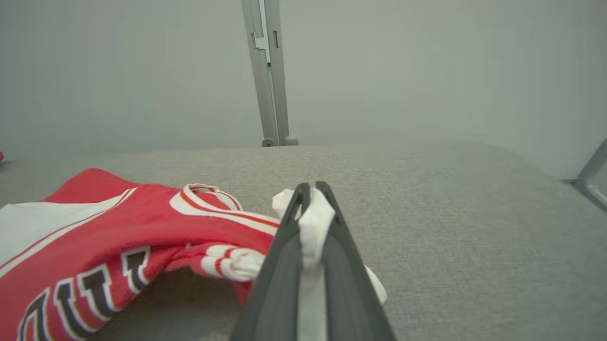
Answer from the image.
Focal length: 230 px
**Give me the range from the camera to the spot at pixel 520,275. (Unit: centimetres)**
18

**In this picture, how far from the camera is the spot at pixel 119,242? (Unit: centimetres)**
13

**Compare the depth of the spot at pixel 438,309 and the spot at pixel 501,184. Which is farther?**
spot at pixel 501,184

